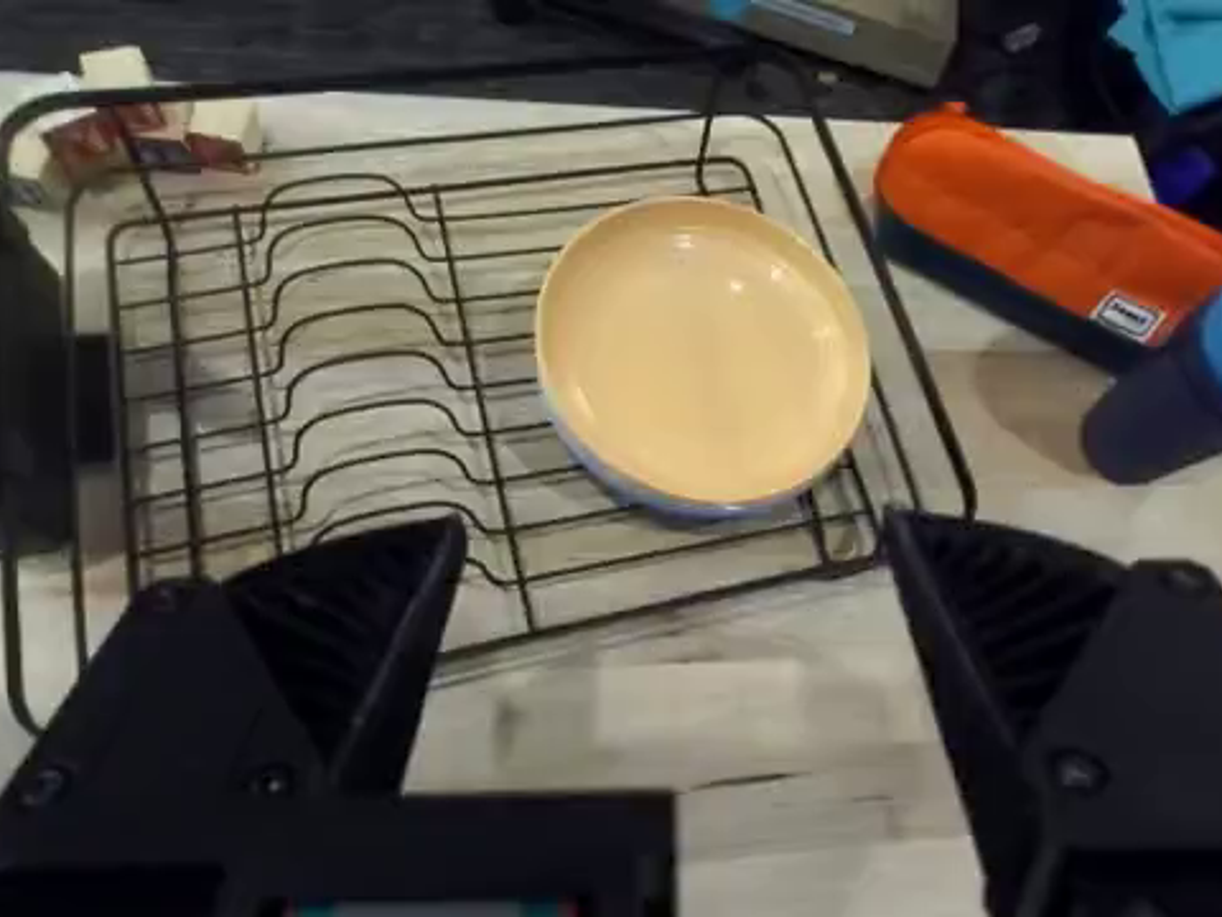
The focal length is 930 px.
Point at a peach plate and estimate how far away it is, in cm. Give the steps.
Pixel: (701, 355)
Edge pixels: (537, 376), (865, 335)
Span in pixels = sqrt((865 - 537)**2 + (376 - 335)**2) = 331 px
Actual span ~ 17.6 cm
Distance from the camera = focal length * actual span / span in pixels = 930 * 17.6 / 331 = 49.5 cm
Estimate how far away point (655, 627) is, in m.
0.477
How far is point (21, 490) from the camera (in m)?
0.370
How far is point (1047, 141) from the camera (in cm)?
66.3
